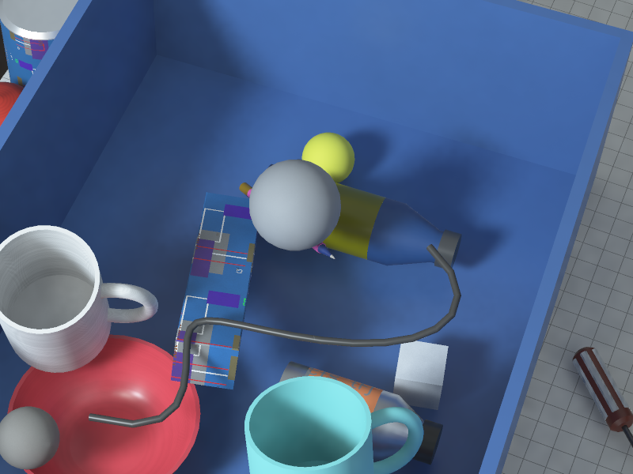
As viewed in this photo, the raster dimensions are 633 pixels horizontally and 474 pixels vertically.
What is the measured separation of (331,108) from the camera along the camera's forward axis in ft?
4.506

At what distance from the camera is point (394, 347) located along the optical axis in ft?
4.045

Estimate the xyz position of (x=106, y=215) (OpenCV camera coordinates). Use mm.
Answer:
(-169, -17, 1298)

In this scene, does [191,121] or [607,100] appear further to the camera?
[191,121]

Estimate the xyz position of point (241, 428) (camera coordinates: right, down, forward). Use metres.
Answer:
(-0.055, 0.141, 1.186)

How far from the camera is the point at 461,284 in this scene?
127.0cm

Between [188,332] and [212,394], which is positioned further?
[212,394]

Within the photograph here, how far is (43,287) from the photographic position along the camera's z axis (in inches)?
46.25

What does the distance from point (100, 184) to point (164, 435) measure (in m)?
0.246

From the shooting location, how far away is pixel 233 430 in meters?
1.185

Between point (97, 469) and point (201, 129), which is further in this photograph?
point (201, 129)

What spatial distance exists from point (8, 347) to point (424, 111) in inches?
15.46

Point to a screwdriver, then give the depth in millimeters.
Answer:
[604,390], 1196 millimeters

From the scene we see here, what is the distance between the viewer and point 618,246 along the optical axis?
1.301 meters

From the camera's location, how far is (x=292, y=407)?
3.457 ft

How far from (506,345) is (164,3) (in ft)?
1.328

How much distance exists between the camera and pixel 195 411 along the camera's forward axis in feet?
3.754

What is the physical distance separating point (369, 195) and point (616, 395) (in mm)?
243
